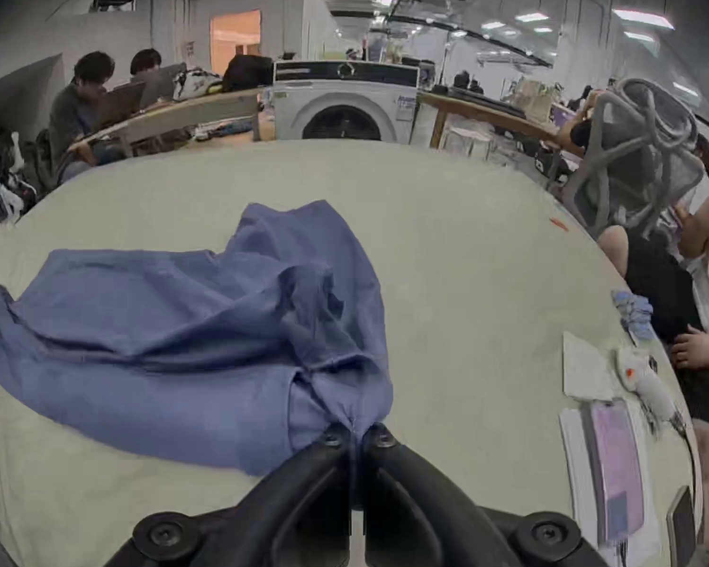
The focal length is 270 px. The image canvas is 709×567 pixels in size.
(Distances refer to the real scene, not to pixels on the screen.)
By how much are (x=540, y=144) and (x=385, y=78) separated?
381.3cm

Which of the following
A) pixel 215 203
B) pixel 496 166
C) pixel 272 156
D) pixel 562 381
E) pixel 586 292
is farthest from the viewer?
pixel 496 166

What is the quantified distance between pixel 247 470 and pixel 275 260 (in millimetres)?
204

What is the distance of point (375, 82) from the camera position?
2.934 feet

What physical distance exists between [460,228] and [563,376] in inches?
10.89

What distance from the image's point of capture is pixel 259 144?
2.539ft

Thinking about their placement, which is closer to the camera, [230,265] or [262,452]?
[262,452]

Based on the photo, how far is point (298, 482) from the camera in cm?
6.4

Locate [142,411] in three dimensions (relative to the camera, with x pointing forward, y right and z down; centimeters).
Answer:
(15.3, -16.8, 9.7)

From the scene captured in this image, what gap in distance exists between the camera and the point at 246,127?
4.952ft

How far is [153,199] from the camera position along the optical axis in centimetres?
46.8

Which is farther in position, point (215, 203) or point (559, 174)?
point (559, 174)

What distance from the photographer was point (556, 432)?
0.179 metres

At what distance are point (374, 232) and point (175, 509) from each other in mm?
388

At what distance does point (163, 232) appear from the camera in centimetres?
36.7

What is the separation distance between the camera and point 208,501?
13.2 cm

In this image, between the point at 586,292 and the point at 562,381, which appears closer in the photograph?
the point at 562,381

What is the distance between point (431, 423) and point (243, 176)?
575 mm

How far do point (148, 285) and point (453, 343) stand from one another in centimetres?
34.7

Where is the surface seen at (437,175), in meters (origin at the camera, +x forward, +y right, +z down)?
(0.604, 0.198, -0.266)

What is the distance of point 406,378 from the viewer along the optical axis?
8.68 inches

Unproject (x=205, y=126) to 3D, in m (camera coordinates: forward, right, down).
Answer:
(1.640, -1.121, -1.223)

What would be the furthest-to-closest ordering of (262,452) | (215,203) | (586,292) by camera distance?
(215,203) > (586,292) > (262,452)
